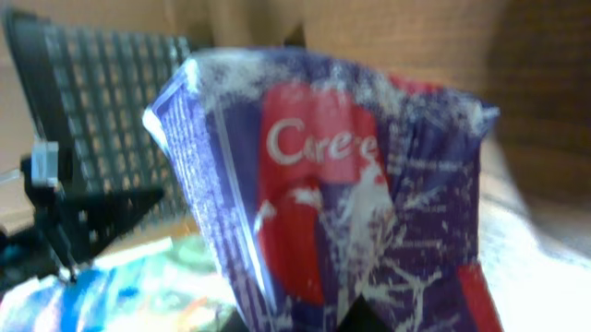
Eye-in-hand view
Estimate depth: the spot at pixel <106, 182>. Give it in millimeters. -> 504 mm
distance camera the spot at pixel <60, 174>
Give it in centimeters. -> 32.3 cm
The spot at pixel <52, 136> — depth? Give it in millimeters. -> 441 mm
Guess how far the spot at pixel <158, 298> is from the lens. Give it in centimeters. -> 95.6 cm
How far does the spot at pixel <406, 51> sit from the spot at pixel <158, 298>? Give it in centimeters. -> 104.3 cm
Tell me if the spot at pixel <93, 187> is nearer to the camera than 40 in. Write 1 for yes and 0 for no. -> 1
